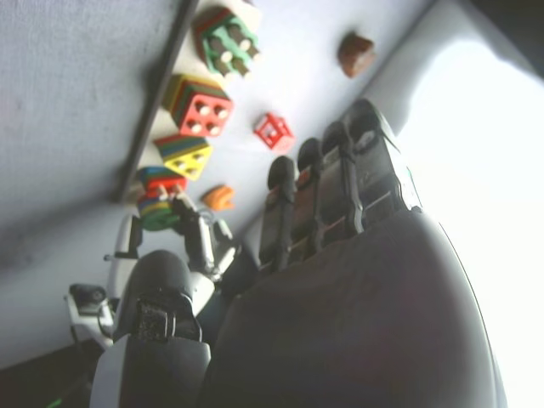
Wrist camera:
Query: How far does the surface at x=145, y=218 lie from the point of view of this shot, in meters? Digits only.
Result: 0.295
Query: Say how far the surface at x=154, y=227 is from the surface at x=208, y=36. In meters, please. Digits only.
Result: 0.197
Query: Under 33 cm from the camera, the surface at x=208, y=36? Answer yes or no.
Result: yes
